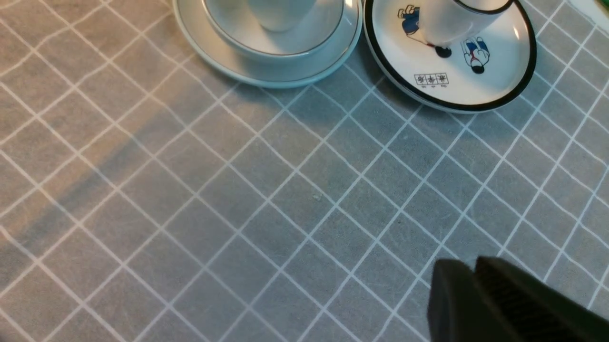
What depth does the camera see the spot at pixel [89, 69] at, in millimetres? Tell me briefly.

About 388mm from the camera.

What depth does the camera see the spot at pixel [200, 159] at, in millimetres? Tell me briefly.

About 383mm from the camera.

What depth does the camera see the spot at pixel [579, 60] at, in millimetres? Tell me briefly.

About 511mm from the camera.

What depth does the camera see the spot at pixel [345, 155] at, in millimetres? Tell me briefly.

About 414mm from the camera.

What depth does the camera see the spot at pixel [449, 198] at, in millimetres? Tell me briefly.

About 422mm from the camera.

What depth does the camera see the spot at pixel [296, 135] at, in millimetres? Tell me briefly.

About 410mm from the camera.

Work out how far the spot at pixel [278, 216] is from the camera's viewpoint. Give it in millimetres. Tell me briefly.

383mm or so.

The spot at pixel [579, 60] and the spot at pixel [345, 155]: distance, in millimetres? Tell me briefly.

Close to 323mm.

